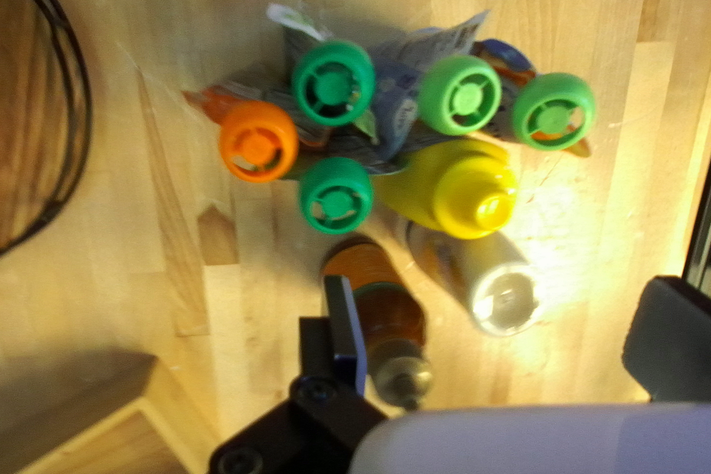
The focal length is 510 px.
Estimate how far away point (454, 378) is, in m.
0.44
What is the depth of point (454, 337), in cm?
42.5
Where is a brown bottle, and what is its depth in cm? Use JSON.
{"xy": [392, 317], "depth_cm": 28.3}
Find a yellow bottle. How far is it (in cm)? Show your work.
Position in the image: (454, 190)
Endpoints: (397, 211), (511, 172)
Size in the image = √((511 − 397)² + (211 − 172)²) = 120 px
Physical size ≈ 5.9 cm
Distance from the camera = focal length × physical size / size in the image = 510 × 5.9 / 120 = 25.1 cm
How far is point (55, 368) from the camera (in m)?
0.42
